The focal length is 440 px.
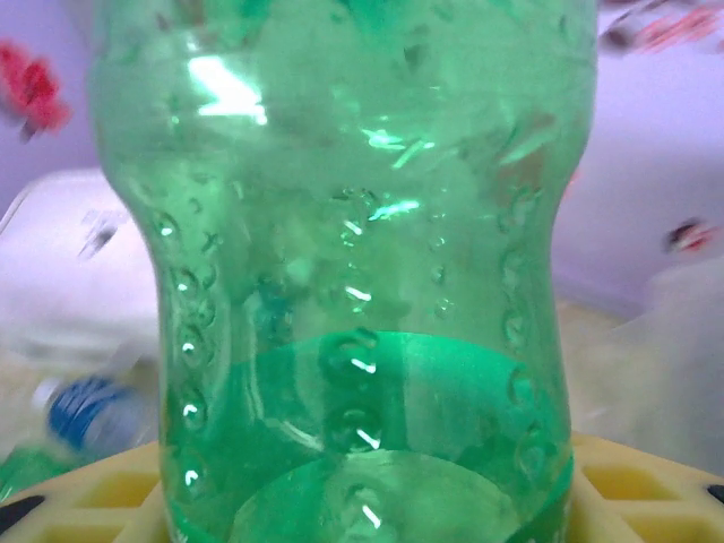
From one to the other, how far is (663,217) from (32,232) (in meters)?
0.65

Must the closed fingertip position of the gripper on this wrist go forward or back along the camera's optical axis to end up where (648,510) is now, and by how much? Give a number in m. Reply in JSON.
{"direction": "back", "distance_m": 0.034}

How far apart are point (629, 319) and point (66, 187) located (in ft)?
2.17

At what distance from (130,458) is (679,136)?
428mm

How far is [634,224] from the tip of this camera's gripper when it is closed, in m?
0.43

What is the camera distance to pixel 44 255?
454 mm

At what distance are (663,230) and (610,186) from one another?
6.7 centimetres

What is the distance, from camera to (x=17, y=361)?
45.4 centimetres

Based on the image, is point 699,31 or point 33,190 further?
point 33,190

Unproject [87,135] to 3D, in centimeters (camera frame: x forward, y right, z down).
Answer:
(65.7, -41.8, -20.7)

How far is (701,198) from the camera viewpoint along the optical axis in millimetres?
377

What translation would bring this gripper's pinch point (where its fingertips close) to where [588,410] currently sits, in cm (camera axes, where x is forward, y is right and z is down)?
(31.8, 20.9, 9.3)

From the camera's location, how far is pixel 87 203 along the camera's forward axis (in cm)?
50.0

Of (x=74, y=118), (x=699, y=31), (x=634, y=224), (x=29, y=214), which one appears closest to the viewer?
(x=699, y=31)

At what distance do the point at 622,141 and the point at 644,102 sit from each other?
0.124ft

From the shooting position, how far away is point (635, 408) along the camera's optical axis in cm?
41.0

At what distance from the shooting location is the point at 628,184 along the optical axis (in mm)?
402

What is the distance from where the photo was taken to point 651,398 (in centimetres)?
41.4

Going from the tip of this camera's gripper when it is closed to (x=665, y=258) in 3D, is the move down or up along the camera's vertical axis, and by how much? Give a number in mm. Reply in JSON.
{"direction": "up", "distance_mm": 50}

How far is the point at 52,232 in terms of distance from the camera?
474 millimetres

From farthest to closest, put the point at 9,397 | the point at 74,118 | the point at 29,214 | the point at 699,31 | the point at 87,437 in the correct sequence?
the point at 74,118 > the point at 29,214 > the point at 9,397 > the point at 87,437 > the point at 699,31

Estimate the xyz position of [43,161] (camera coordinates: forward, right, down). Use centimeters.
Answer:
(61.7, -45.5, -15.7)

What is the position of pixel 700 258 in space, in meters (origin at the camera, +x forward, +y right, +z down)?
(0.415, 0.320, -0.013)

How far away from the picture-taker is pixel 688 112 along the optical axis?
0.34 m

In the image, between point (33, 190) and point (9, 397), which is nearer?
point (9, 397)

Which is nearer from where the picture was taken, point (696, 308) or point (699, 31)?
point (699, 31)
